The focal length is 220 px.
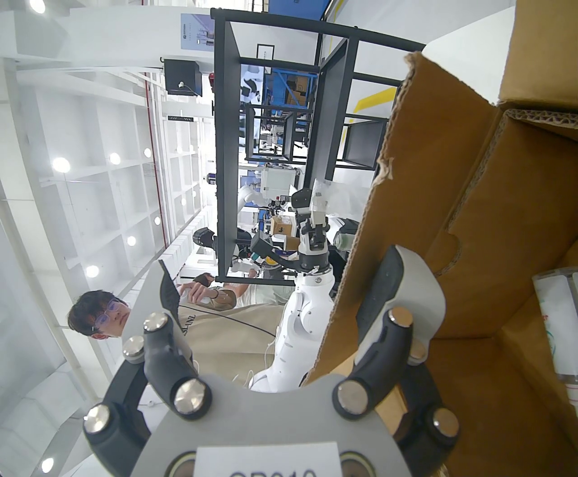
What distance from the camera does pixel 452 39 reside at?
318 millimetres

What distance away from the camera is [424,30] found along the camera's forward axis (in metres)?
1.17

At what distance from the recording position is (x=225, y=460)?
5.8cm

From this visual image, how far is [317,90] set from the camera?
852 millimetres

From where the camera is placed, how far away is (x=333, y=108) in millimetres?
701

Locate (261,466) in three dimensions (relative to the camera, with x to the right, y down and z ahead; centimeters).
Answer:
(-0.4, 5.9, 5.8)

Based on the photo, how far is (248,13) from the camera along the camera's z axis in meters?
0.48

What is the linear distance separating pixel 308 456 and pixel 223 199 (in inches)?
26.45

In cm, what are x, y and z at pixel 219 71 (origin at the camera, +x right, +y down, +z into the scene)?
(-15.2, -46.1, 54.7)

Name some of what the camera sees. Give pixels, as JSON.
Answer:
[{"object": "box", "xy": [475, 203]}, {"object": "pale package", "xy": [557, 326]}]

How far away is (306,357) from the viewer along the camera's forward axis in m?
0.50

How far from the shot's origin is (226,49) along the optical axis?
1.809 ft
